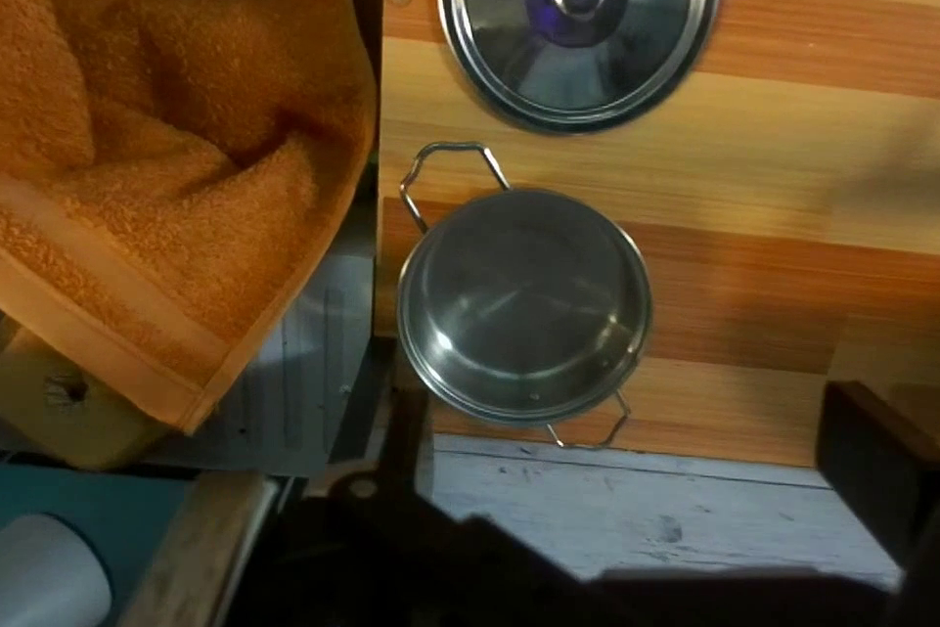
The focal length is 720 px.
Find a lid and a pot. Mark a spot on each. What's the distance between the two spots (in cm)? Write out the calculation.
Lid: pixel (575, 52), depth ~ 25.8 cm
Pot: pixel (523, 311), depth ~ 30.0 cm
Difference across the image ~ 9.4 cm
Depth difference = 30.0 - 25.8 = 4.2 cm
Total distance = sqrt(difference across the image**2 + depth difference**2) = sqrt(9.4**2 + 4.2**2) = 10.3 cm
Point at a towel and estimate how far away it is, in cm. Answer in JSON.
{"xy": [132, 120], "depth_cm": 31.6}
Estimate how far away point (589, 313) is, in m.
0.300
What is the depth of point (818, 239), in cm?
28.6
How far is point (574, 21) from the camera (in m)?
0.254
